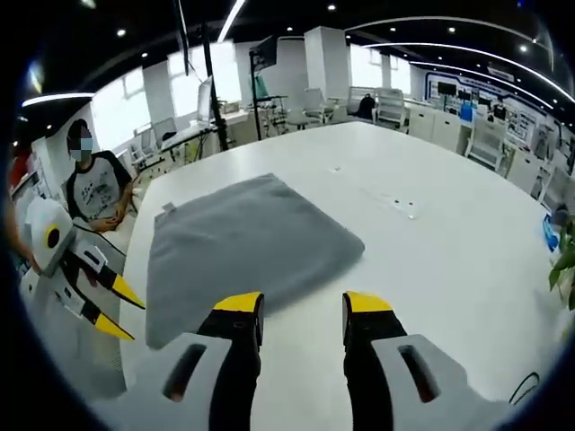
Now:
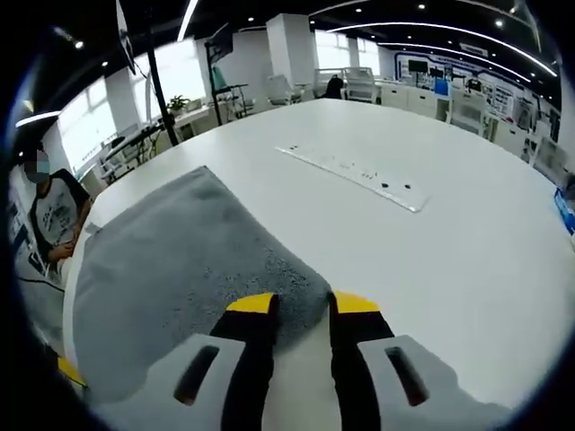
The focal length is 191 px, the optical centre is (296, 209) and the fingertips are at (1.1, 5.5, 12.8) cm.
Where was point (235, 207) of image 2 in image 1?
[309, 206]
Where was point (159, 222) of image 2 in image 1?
[240, 209]
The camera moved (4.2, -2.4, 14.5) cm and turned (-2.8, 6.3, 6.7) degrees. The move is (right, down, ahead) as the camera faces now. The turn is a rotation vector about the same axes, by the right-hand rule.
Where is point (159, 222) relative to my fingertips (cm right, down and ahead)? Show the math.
In image 1: (240, 209)
Lens distortion: too large to triangulate
Depth by eye ≈ 23.0 cm
Right of the camera ≈ -20.5 cm
Down from the camera ≈ 1.9 cm
From the fingertips = (right, down, depth) - fingertips = (-20.5, 1.9, 23.0) - (1.1, 5.5, 12.8) = (-21.6, -3.6, 10.2) cm
If I closed now, would that point be between the fingertips? no
